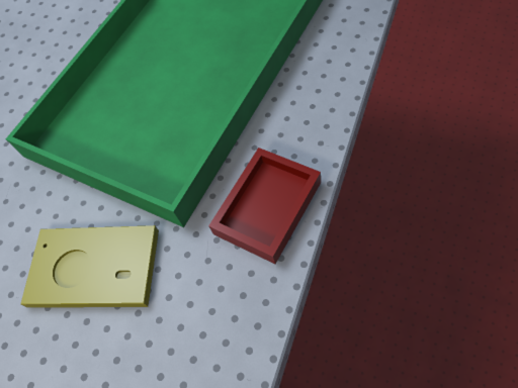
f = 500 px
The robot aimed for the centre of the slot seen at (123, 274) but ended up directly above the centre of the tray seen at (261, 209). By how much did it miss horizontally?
141 mm.
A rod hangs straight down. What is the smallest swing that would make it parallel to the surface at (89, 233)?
90 degrees.
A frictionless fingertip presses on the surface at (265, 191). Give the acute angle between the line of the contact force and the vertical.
0 degrees.
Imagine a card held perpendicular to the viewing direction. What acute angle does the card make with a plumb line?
60 degrees.
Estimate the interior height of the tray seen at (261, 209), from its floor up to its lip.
12 mm.
